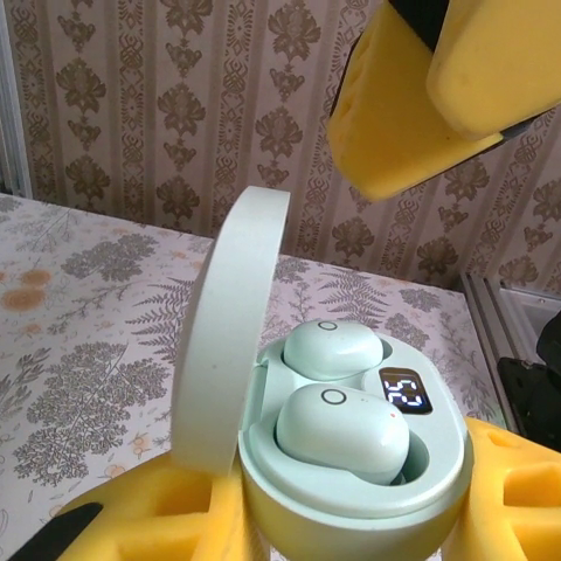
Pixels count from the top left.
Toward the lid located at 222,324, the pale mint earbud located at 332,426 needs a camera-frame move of 14 millimeters to the left, 16 millimeters up and 11 millimeters back.
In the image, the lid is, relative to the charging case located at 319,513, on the left.
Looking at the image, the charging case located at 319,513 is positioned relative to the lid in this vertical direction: down.
